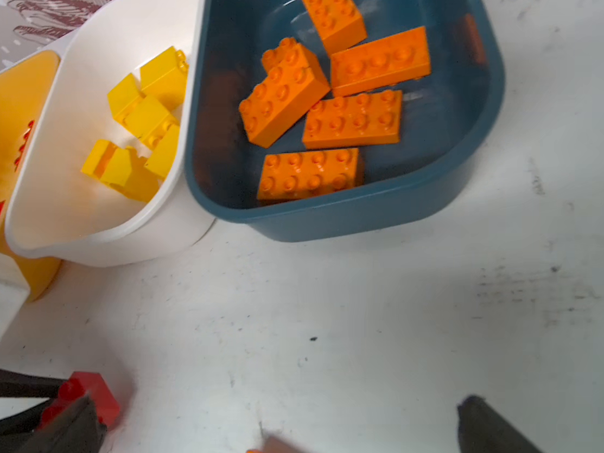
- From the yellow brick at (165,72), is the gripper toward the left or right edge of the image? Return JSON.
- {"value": "right"}
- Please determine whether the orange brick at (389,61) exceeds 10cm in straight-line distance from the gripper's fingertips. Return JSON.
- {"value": true}
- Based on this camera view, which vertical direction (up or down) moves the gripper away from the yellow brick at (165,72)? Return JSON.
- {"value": "down"}
